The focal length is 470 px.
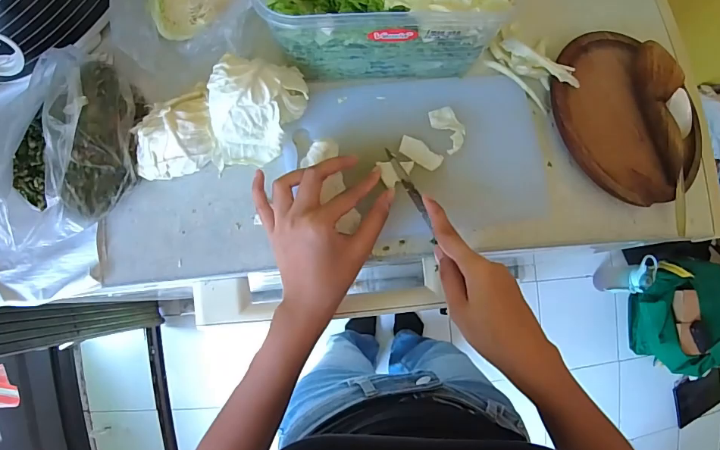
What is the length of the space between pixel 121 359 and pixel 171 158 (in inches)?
45.26

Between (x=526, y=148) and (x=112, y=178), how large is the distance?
390mm

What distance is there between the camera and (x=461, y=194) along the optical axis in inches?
16.67

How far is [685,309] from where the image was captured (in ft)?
3.641

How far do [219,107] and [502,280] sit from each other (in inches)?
10.58

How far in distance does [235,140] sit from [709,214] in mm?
519

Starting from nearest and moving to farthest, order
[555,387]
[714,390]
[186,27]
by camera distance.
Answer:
[555,387] < [186,27] < [714,390]

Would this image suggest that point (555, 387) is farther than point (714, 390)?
No

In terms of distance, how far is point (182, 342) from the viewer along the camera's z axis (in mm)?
1313

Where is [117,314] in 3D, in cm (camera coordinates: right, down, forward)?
(-58.4, 20.0, 99.8)

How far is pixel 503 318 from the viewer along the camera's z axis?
331 millimetres

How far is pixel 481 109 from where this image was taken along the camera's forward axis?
42.9cm

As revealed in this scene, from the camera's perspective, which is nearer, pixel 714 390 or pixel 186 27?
pixel 186 27

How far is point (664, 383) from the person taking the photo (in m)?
1.280

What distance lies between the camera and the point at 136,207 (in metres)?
0.416

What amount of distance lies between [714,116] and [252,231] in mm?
1383

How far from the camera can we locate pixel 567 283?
4.518 feet

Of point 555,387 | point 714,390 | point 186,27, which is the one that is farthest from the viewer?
point 714,390

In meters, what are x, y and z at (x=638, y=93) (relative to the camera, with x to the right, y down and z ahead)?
(0.296, -0.151, 0.424)

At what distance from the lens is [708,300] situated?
1.093 m

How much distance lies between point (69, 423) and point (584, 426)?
1399 mm

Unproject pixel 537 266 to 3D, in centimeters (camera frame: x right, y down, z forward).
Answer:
(54.1, 11.6, 135.0)
